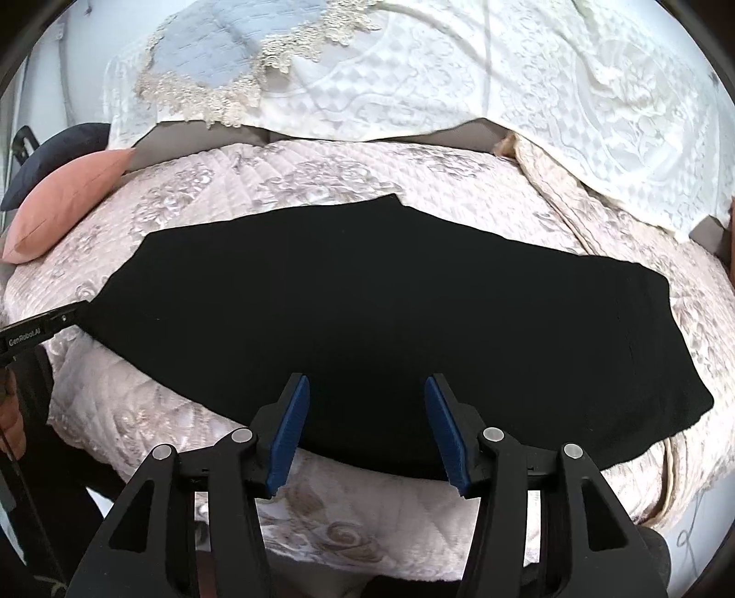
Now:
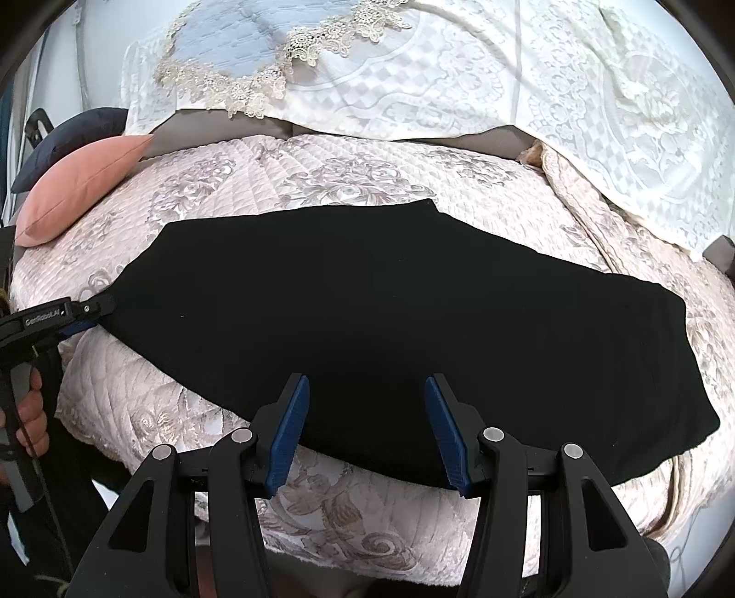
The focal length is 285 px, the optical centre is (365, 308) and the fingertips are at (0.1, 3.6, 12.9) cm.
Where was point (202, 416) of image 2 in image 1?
[175, 410]
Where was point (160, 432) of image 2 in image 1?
[139, 428]
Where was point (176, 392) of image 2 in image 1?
[152, 389]
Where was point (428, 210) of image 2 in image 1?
[394, 205]
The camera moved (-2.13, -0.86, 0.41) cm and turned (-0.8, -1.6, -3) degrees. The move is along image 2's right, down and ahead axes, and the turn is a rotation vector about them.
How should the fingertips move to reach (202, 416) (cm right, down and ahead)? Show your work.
Same point in image 1: (175, 410)
Lens distortion: too large to triangulate
Estimated depth ≈ 14.4 cm
Right of the camera ≈ -9.9 cm
Down from the camera ≈ 6.6 cm
Offset = (right, down, depth) - fingertips = (-9.9, 6.6, 14.4) - (0.1, 3.6, 12.9) = (-10.0, 3.0, 1.5) cm
Between the fingers? no
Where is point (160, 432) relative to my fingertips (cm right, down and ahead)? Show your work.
Same point in image 1: (139, 428)
Lens distortion: too large to triangulate
Estimated depth ≈ 13.5 cm
Right of the camera ≈ -13.3 cm
Down from the camera ≈ 8.0 cm
Offset = (right, down, depth) - fingertips = (-13.3, 8.0, 13.5) - (0.1, 3.6, 12.9) = (-13.4, 4.4, 0.6) cm
Between the fingers? no
